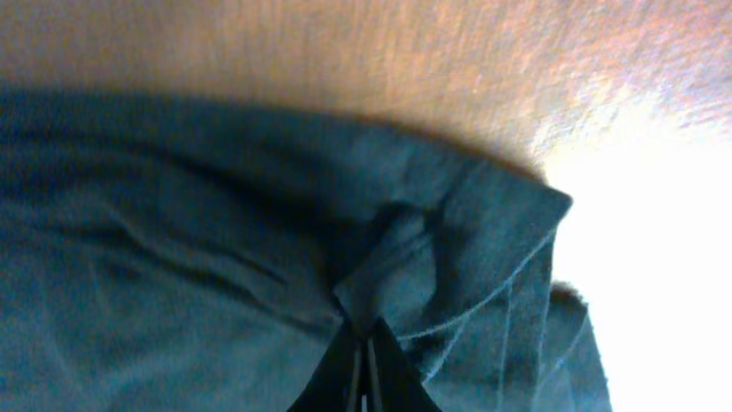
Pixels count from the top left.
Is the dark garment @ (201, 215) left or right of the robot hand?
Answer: left
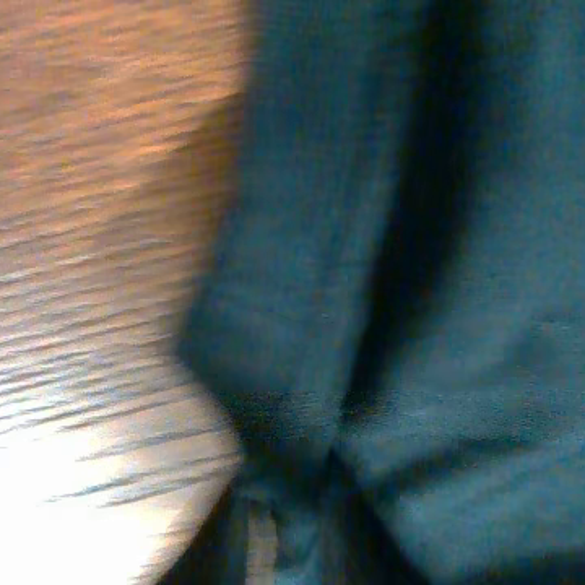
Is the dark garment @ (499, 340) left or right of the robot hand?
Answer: right
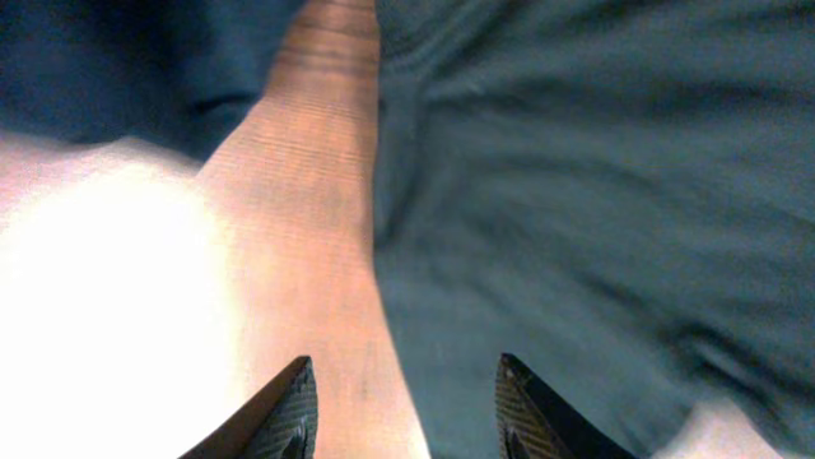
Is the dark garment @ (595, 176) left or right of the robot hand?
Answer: right
